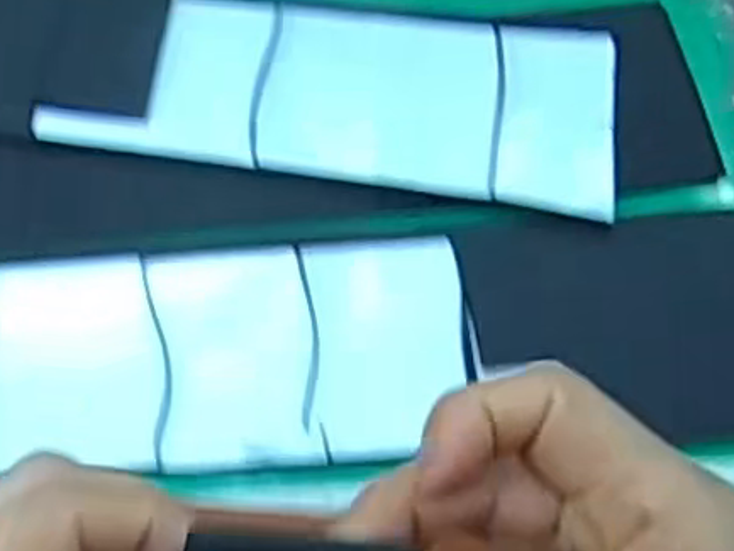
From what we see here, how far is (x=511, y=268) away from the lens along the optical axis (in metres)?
0.457

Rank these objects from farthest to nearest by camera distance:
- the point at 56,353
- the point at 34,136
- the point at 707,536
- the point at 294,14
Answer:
the point at 294,14 → the point at 34,136 → the point at 56,353 → the point at 707,536

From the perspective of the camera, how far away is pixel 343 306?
43.6 cm

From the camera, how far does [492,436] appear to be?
226 mm

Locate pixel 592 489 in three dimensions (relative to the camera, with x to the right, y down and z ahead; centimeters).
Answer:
(4.4, 4.3, 22.6)

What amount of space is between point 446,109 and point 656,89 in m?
0.092

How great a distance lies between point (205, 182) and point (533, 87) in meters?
0.149

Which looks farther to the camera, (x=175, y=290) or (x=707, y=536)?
(x=175, y=290)

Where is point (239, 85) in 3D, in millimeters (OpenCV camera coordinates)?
(-56, -84, 468)

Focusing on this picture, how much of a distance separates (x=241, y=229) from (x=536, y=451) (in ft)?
0.788

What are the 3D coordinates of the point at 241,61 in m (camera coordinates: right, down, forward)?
(-0.056, -0.095, 0.474)

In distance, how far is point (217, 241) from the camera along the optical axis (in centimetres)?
44.2

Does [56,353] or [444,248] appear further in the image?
[444,248]

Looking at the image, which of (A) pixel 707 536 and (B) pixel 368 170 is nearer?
(A) pixel 707 536

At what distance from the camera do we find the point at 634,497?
222 millimetres

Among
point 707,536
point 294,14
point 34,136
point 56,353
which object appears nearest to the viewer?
point 707,536

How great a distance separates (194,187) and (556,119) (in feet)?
0.521

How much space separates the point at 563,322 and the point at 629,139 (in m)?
0.089

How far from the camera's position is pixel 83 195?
441 mm

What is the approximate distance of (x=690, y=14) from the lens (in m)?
0.528

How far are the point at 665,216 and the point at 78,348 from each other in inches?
9.82

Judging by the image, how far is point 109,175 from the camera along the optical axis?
44.6 cm

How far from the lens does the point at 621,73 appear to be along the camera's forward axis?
0.498m
